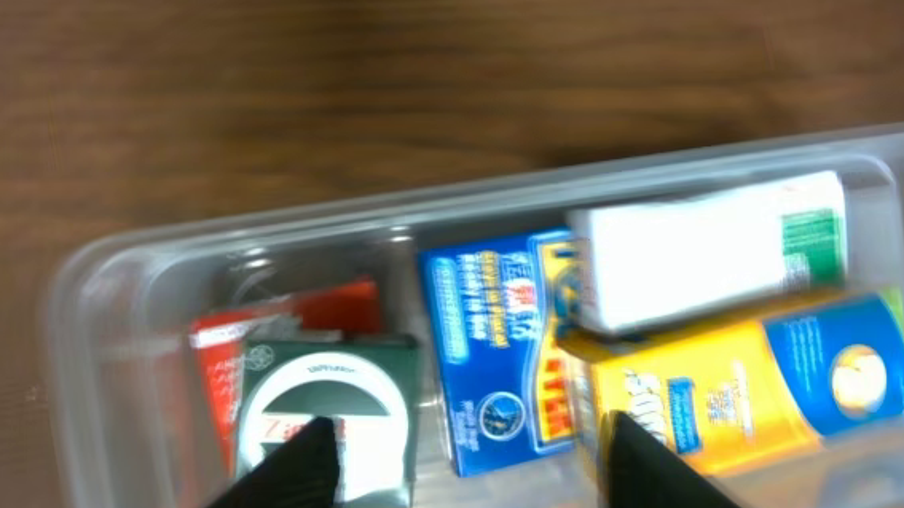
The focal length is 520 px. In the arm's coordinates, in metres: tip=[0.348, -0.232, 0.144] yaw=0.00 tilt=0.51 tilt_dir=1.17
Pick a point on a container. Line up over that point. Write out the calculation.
Container: pixel (142, 467)
Where the gripper would land: (401, 352)
Offset right in the image ≈ -0.106 m
Offset up in the image ≈ -0.059 m
Image right, in the arm's axes = (cos(yaw), sin(yaw)) = (cos(0.00), sin(0.00)) = (1.000, 0.000)
Image up, in the arm's axes = (-sin(yaw), cos(yaw)) = (0.000, 1.000)
Move = offset right × image right + offset up × image up = -0.106 × (1.000, 0.000) + (-0.059) × (0.000, 1.000) = (-0.106, -0.059) m
Target = tip + move = (0.348, -0.232) + (-0.106, -0.059) = (0.242, -0.291) m
Distance to move = √((-0.106)² + (-0.059)²) = 0.121 m
Lined up before the move (within 0.02 m)? 0.121 ≥ 0.02, so no
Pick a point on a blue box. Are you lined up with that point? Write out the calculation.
Blue box: pixel (499, 281)
Where the gripper would land: (401, 352)
Offset right in the image ≈ 0.043 m
Offset up in the image ≈ 0.025 m
Image right, in the arm's axes = (cos(yaw), sin(yaw)) = (cos(0.00), sin(0.00)) = (1.000, 0.000)
Image up, in the arm's axes = (-sin(yaw), cos(yaw)) = (0.000, 1.000)
Move = offset right × image right + offset up × image up = 0.043 × (1.000, 0.000) + 0.025 × (0.000, 1.000) = (0.043, 0.025) m
Target = tip + move = (0.348, -0.232) + (0.043, 0.025) = (0.391, -0.207) m
Distance to move = √(0.043² + 0.025²) = 0.050 m
Lined up (within 0.02 m)? 0.050 ≥ 0.02, so no
